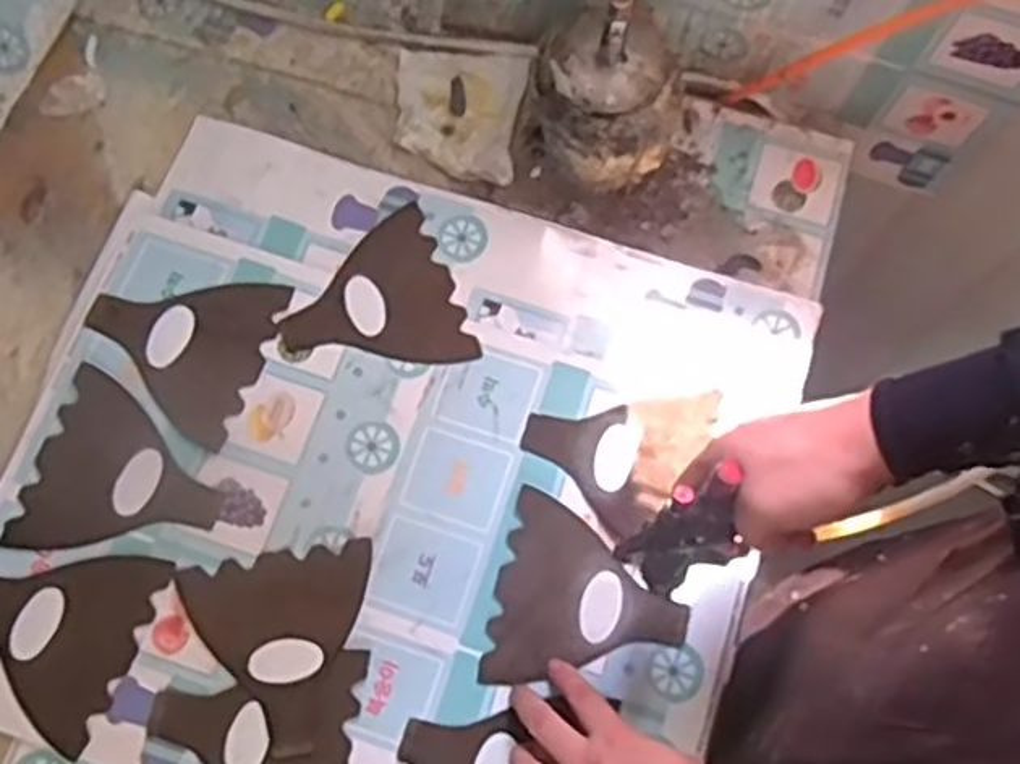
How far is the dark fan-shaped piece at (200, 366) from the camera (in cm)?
71.7
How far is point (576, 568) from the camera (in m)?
0.672
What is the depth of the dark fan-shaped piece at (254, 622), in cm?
66.0
